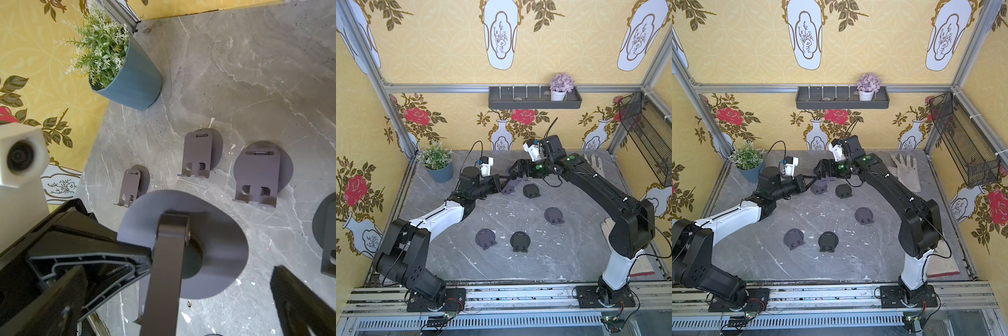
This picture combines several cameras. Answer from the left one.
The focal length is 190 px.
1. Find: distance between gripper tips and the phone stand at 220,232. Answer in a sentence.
Distance from the claw tips to the phone stand at 220,232 is estimated at 3.5 centimetres.
